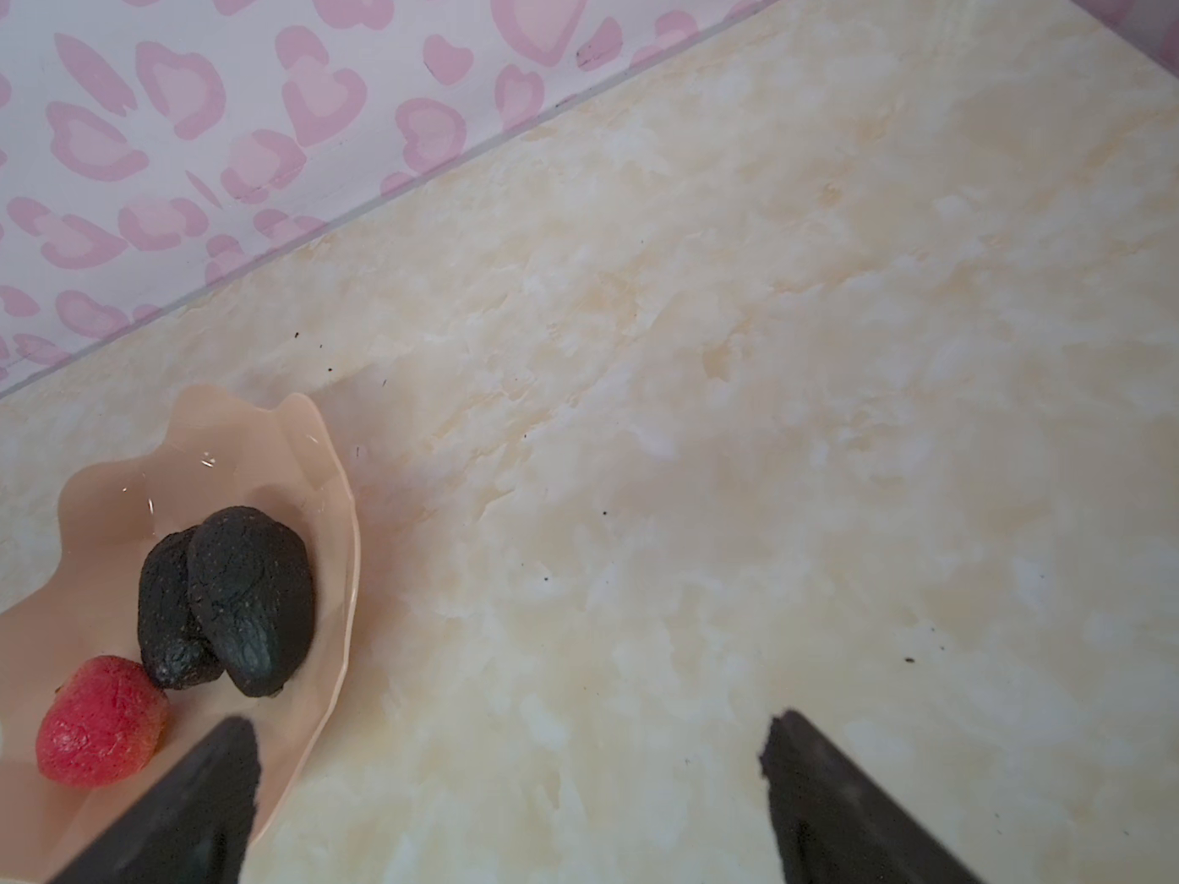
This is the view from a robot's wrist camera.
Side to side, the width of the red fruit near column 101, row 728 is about 53 mm.
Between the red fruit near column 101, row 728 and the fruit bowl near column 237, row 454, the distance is 146 mm.
